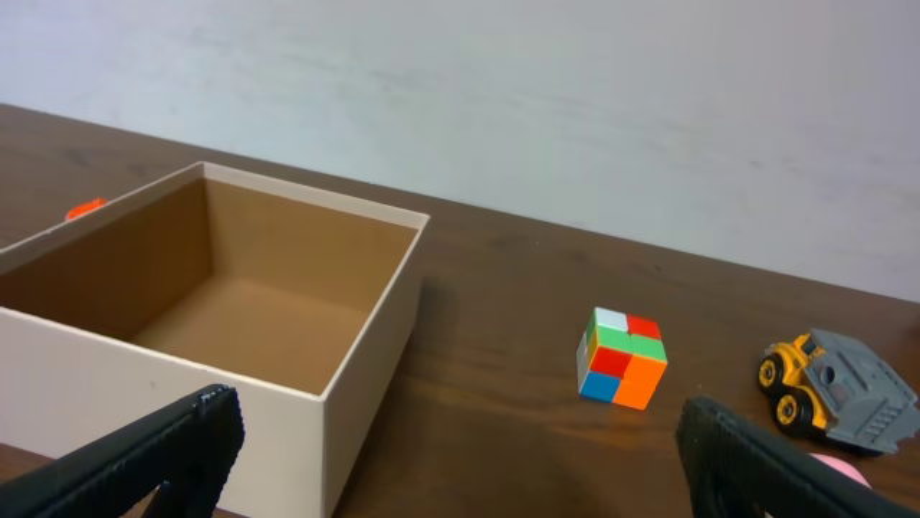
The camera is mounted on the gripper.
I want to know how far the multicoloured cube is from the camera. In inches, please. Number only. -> 13
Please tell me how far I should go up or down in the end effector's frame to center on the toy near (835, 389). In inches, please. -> down 6
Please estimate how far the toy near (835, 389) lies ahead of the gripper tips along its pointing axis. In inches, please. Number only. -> 7
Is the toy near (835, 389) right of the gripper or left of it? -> right
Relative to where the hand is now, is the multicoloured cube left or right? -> right
